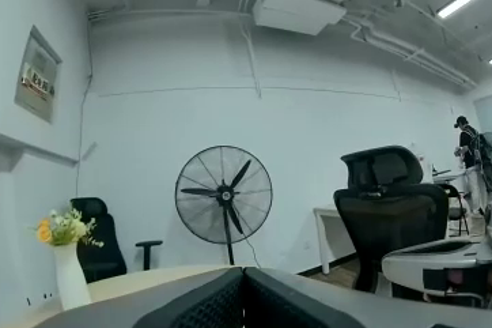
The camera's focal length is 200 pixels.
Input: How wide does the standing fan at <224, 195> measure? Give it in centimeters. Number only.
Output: 81.5
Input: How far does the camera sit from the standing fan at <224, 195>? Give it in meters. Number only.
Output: 1.636
